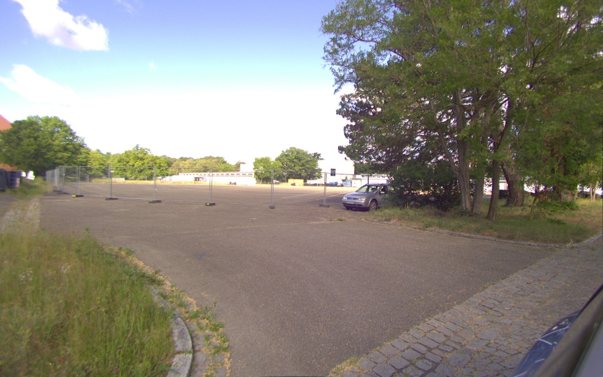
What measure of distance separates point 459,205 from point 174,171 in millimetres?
14328

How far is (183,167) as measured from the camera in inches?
686

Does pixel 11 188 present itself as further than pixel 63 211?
Yes

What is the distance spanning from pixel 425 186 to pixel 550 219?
4590mm

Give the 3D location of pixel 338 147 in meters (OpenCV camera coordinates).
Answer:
(2.76, -2.47, 21.17)

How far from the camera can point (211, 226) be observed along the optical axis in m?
9.74

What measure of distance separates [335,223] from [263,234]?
12.6 feet

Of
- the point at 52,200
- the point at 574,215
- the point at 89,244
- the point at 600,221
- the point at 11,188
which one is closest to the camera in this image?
the point at 89,244

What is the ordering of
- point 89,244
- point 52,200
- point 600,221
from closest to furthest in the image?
point 89,244 < point 600,221 < point 52,200

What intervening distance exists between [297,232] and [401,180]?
21.9 ft

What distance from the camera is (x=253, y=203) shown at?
19.2m

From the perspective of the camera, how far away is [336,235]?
28.3ft

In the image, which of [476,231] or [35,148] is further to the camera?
[35,148]

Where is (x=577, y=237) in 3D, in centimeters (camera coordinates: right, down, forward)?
(819, 147, 910)

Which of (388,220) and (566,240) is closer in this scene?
(566,240)

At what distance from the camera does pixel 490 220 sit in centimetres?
1144

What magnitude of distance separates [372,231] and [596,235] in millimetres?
7285

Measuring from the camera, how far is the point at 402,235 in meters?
9.09

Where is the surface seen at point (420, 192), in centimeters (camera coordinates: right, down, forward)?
(588, 36, 1490)

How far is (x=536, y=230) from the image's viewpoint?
9175mm

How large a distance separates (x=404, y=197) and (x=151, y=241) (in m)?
10.7

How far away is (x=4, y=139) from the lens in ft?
190

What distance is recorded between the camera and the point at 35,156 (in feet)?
206
